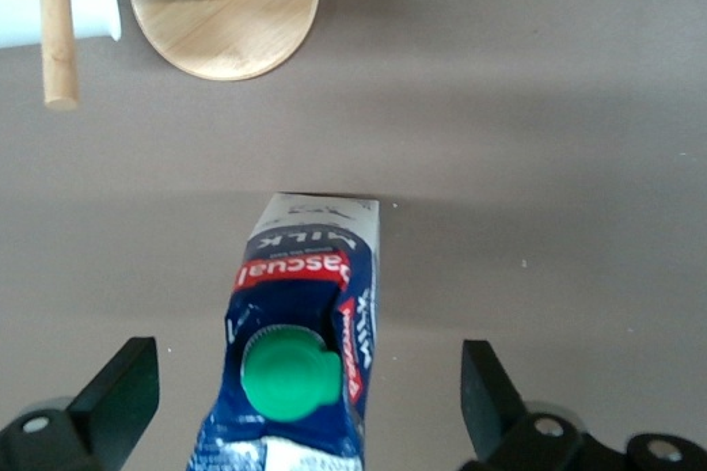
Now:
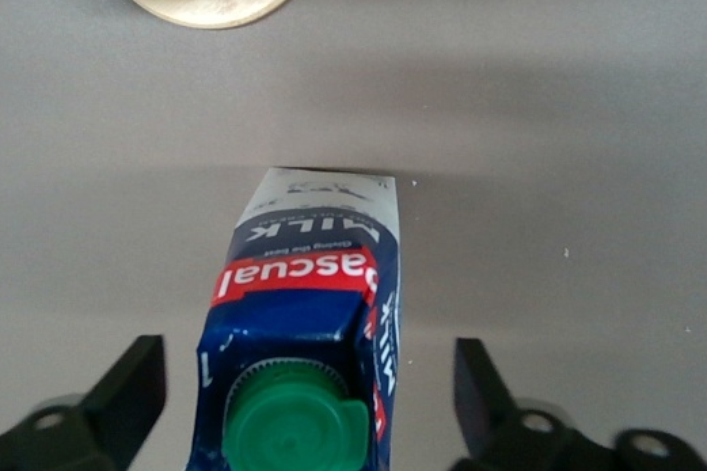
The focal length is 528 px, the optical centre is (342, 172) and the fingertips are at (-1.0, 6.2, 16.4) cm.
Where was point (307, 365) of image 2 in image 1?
[298, 329]
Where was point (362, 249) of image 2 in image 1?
[339, 252]
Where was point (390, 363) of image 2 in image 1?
[366, 344]
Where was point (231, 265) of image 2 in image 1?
[246, 264]
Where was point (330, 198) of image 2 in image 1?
[320, 217]
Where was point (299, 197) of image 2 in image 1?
[297, 216]
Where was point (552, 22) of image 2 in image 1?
[505, 73]
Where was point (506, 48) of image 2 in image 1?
[469, 93]
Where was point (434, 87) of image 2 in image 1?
[410, 126]
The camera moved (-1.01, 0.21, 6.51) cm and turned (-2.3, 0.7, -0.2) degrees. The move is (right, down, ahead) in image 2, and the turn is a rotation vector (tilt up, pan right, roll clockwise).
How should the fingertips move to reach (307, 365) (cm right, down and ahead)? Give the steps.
Same point in image 1: (298, 329)
Lens distortion: small
With the camera's turn undone = (298, 329) rotated by (2.3, -0.7, 0.2) degrees = (292, 306)
Parallax in y = 306 − 365 = -59 px
Pixels from centre = 306 − 172 = 134 px
Depth = (focal length × move down − pixels from centre × move ahead) ÷ parallax = (528 × 0.21 − 134 × 6.51) ÷ (-59) = (110.88 − 872.34) ÷ (-59) = -761.46 ÷ (-59) = 12.9 cm
Right of the camera = (x − centre x) × depth ÷ focal length = (307 − 342) × 12.9 ÷ 528 = -0.9 cm
Down from the camera = (y − centre y) × depth ÷ focal length = (365 − 172) × 12.9 ÷ 528 = 4.7 cm
Offset = (right, down, depth) − fingertips = (-0.9, 4.7, 12.9) − (-1.0, 6.2, 16.4) = (0.1, -1.5, -3.5) cm
Is that point where the fingertips would close? maybe
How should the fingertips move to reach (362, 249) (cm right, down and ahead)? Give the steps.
Same point in image 1: (339, 252)
Lens distortion: small
With the camera's turn undone = (339, 252) rotated by (2.3, -0.7, 0.2) degrees = (332, 230)
Parallax in x = 332 − 362 = -30 px
Pixels from centre = 332 − 342 = -10 px
Depth = (focal length × move right − pixels from centre × move ahead) ÷ parallax = (528 × (-1.01) − (-10) × 6.51) ÷ (-30) = (-533.28 − (-65.1)) ÷ (-30) = -468.18 ÷ (-30) = 15.6 cm
Right of the camera = (x − centre x) × depth ÷ focal length = (362 − 342) × 15.6 ÷ 528 = 0.6 cm
Down from the camera = (y − centre y) × depth ÷ focal length = (249 − 172) × 15.6 ÷ 528 = 2.3 cm
Offset = (right, down, depth) − fingertips = (0.6, 2.3, 15.6) − (-1.0, 6.2, 16.4) = (1.6, -3.9, -0.8) cm
Is that point where the fingertips would close? no
